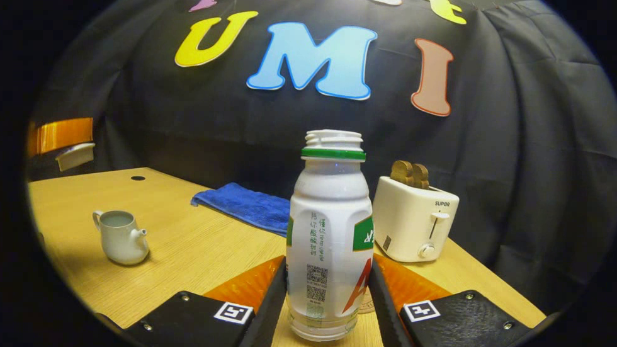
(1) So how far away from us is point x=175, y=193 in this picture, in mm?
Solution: 493 mm.
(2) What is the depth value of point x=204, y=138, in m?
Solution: 0.569 m or so.
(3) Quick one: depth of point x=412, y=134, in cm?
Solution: I'd say 49.2 cm.
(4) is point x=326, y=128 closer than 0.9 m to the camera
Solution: yes
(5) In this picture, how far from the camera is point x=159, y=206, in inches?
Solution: It's 15.1 in away.
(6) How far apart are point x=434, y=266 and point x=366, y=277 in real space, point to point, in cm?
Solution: That's roughly 32.2 cm.
